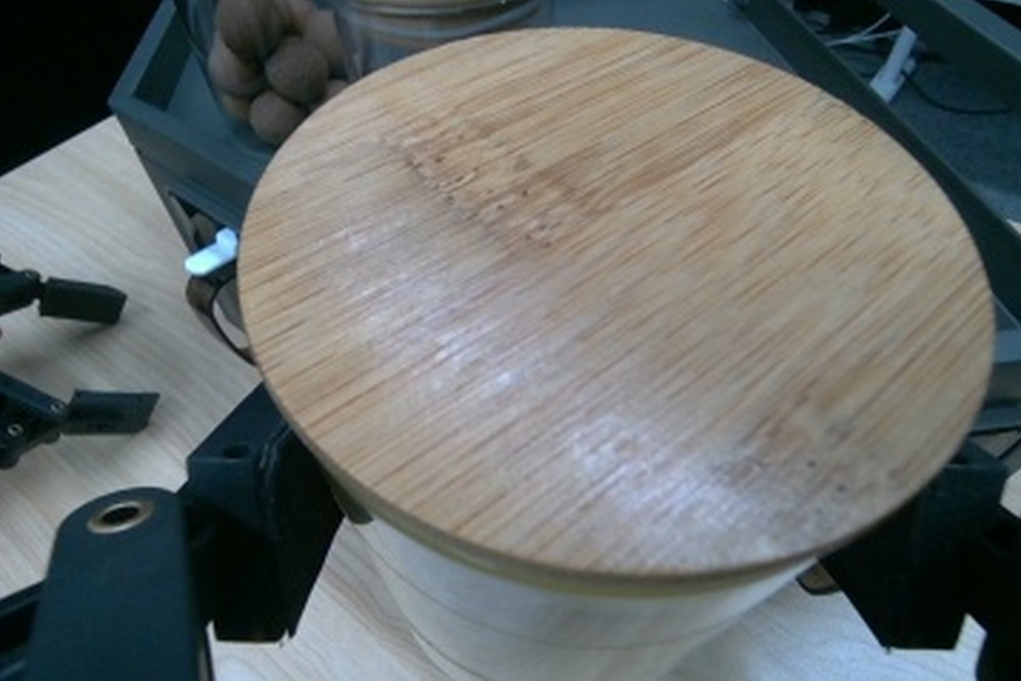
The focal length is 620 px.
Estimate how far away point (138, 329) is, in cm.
37.1
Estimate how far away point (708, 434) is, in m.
0.053
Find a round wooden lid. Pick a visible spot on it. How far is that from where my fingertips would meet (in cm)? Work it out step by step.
Where the fingertips would meet: pixel (555, 374), depth ≈ 11.2 cm
Round wooden lid: pixel (614, 292), depth ≈ 6.2 cm
Ahead = object depth - fingertip depth = 6.2 - 11.2 = -5.0 cm
Right of the fingertips ≈ 0.2 cm
Down from the fingertips ≈ -1.1 cm
Total distance = √(ahead² + right² + down²) = √((-5.0)² + 0.2² + (-1.1)²) = 5.1 cm
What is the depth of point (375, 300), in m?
0.061
